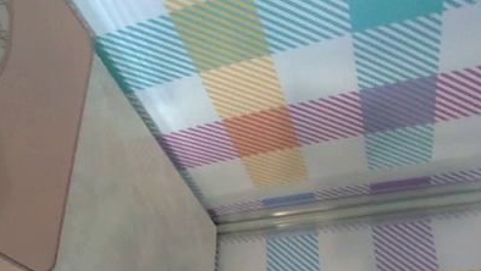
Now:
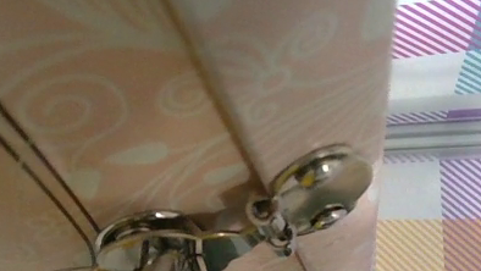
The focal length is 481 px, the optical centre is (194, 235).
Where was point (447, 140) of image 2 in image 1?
[375, 209]
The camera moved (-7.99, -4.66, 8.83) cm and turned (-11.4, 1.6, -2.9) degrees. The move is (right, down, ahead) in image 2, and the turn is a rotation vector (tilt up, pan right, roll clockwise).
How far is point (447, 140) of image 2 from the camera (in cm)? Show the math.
Same point in image 1: (375, 209)
Lens distortion: small
With the camera's turn undone = (375, 209) rotated by (11.4, -1.6, 2.9) degrees = (368, 121)
Disparity in x = 368 - 447 = -79 px
Pixels from centre = 368 - 194 = 174 px
Depth = (focal length * move right - pixels from centre * move ahead) / disparity = (481 * (-7.99) - 174 * 8.83) / (-79) = (-3843.19 - 1536.42) / (-79) = -5379.61 / (-79) = 68.1 cm
